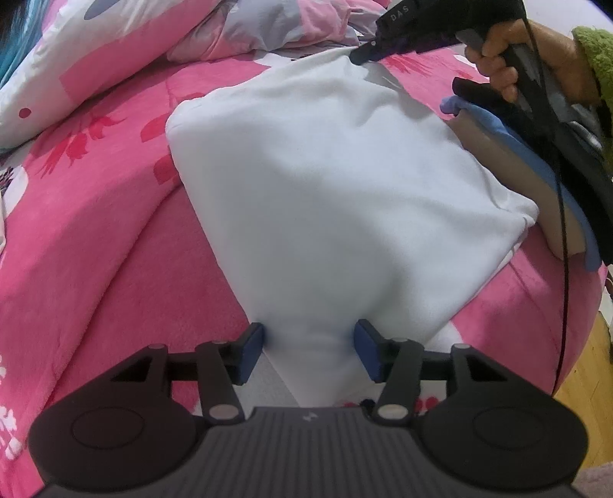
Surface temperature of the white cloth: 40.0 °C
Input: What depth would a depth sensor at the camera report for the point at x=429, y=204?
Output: Around 0.189 m.
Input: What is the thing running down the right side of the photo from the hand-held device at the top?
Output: It's a thin black cable.
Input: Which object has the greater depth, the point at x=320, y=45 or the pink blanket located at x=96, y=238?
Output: The point at x=320, y=45.
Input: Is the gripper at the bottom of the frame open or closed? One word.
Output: Open
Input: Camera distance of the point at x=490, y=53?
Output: Around 0.150 m.
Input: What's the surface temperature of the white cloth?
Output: The white cloth's surface temperature is 40.0 °C.
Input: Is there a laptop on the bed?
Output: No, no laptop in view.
